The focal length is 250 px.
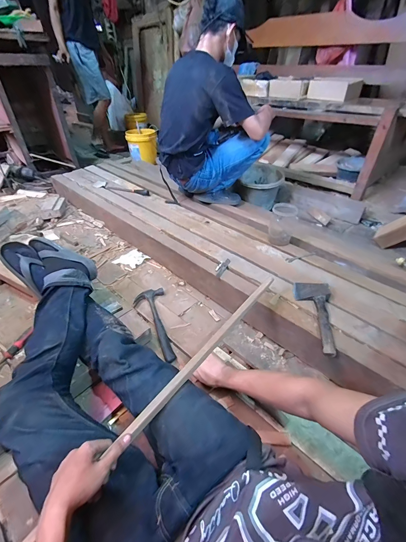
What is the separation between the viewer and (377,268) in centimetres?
100.5

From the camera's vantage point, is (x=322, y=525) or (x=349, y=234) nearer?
(x=322, y=525)

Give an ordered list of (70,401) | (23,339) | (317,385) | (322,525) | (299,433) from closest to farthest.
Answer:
(322,525) → (317,385) → (70,401) → (299,433) → (23,339)

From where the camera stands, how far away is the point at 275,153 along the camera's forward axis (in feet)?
7.769

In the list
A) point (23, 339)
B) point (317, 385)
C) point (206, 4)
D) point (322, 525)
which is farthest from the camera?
point (206, 4)

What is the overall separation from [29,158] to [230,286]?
6.751ft

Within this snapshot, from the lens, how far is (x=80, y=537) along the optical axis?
0.374m

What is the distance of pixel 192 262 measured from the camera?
102.3cm

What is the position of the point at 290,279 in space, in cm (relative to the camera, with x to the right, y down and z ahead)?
(31.9, 3.1, 92.4)

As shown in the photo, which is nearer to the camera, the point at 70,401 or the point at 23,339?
the point at 70,401

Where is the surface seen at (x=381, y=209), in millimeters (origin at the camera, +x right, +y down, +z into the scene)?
(1142, -393, 1618)

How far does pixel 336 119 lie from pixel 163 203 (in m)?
1.233

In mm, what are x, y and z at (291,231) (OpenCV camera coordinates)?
(411, -184, 1174)

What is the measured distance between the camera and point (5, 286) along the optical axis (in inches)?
43.09

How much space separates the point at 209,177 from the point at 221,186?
13.6 cm

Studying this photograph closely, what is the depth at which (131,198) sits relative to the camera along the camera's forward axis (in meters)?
1.514

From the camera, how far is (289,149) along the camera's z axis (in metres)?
2.345

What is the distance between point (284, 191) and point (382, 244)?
2.189 feet

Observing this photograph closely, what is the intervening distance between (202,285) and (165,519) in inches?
29.16

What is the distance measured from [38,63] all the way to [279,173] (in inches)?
71.71

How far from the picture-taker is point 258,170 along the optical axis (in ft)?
5.707

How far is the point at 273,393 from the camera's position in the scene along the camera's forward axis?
0.530 meters

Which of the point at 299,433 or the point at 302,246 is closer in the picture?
the point at 299,433
